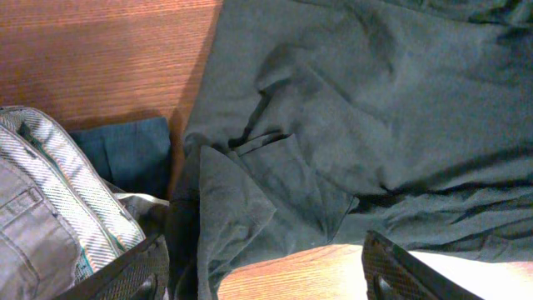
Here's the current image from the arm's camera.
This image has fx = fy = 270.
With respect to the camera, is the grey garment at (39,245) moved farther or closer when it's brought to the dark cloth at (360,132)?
Farther.

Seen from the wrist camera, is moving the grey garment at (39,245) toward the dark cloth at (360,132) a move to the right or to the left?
Right.

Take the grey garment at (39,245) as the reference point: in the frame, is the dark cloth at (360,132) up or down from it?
Up.

